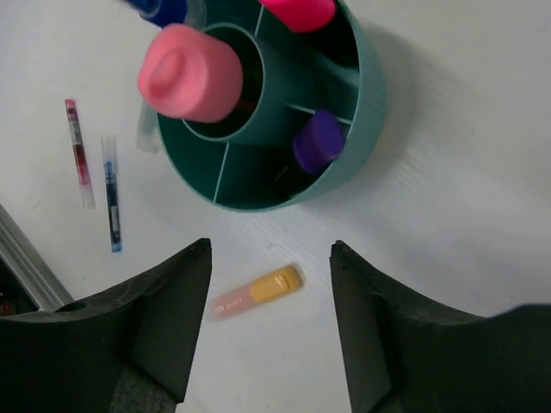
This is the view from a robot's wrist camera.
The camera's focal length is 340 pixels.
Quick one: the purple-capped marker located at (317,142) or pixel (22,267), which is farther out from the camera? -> pixel (22,267)
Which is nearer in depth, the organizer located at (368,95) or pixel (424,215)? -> the organizer located at (368,95)
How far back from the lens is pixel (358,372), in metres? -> 0.093 m
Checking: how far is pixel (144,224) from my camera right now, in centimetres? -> 39.6 cm
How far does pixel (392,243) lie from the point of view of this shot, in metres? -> 0.267 m
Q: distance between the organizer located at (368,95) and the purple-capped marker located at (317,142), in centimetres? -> 4.0 cm
